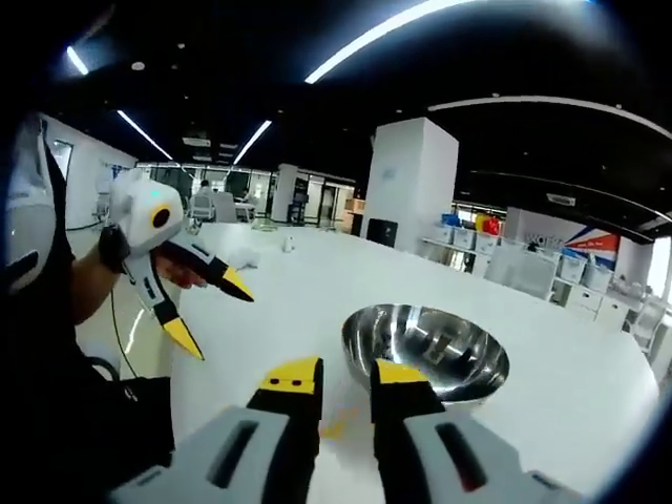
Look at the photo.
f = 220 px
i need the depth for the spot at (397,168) about 3.13 metres
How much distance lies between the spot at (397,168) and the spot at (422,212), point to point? about 0.79 metres
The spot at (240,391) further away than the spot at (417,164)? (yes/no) no
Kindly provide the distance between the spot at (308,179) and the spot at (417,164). about 3.46 metres
